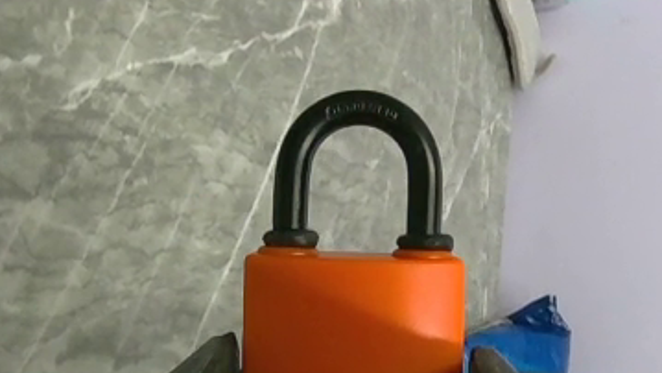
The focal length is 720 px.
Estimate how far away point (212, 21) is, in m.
0.333
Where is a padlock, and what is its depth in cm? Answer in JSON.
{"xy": [351, 324], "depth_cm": 12.9}
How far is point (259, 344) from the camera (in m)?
0.129
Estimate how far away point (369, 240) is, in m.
0.482
